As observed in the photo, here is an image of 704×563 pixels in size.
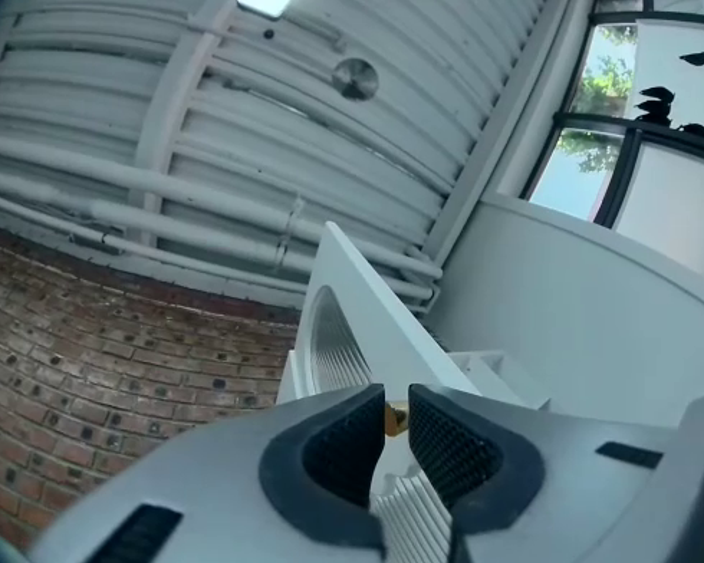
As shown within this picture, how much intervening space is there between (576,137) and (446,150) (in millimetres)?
1139

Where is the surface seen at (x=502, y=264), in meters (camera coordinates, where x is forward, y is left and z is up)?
(1.144, -0.925, 0.102)

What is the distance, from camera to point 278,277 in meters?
1.077

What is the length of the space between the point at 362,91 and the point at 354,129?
470 mm

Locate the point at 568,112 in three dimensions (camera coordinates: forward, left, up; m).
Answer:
(0.915, -1.643, 1.380)

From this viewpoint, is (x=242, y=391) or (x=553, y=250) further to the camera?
(x=553, y=250)

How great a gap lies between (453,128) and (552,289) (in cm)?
128.7

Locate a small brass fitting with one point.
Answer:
(394, 418)

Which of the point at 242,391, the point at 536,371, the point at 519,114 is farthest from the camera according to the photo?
the point at 519,114

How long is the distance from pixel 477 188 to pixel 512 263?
0.634 meters

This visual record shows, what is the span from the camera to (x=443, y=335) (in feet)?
4.760

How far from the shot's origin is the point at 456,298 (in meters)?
1.421

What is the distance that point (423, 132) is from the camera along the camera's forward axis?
1236mm

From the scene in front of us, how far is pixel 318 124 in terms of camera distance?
1091 millimetres

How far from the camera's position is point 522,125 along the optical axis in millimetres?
1082

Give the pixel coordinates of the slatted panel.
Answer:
(341, 338)

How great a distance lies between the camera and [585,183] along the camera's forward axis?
90.5 centimetres

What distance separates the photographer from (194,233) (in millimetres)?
828

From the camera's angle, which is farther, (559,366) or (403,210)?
(403,210)
